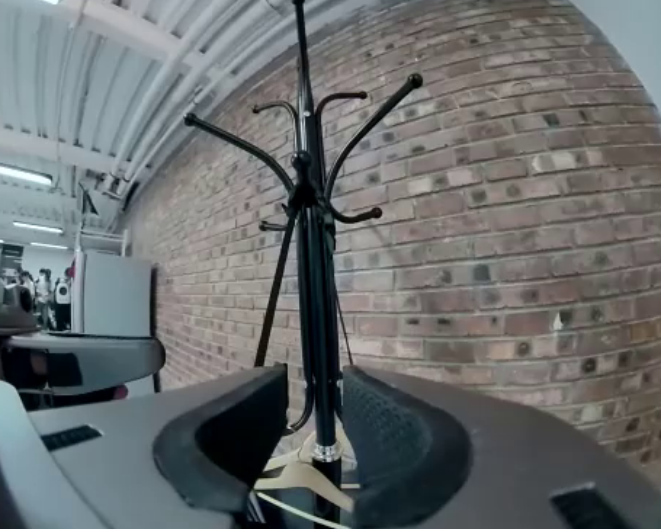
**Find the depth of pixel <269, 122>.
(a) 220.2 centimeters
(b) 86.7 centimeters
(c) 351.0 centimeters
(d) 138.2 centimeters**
(b) 86.7 centimeters

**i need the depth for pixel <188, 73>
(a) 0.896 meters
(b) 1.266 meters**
(a) 0.896 meters

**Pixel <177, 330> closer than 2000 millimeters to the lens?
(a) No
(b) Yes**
(b) Yes

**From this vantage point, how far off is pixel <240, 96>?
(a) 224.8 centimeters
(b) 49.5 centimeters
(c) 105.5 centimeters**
(c) 105.5 centimeters

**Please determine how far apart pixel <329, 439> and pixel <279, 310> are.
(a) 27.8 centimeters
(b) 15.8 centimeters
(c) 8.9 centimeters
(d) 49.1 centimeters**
(d) 49.1 centimeters

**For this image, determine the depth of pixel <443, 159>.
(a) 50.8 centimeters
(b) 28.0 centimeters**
(a) 50.8 centimeters

